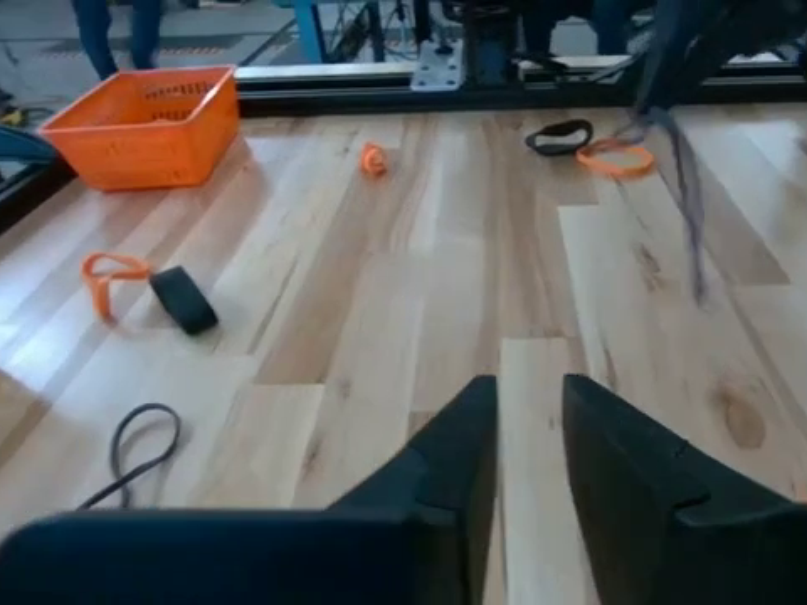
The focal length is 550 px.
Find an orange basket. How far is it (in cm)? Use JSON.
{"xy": [143, 135], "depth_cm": 40.5}
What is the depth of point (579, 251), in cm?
35.8
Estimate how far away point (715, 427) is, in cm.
24.5
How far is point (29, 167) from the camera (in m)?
0.444
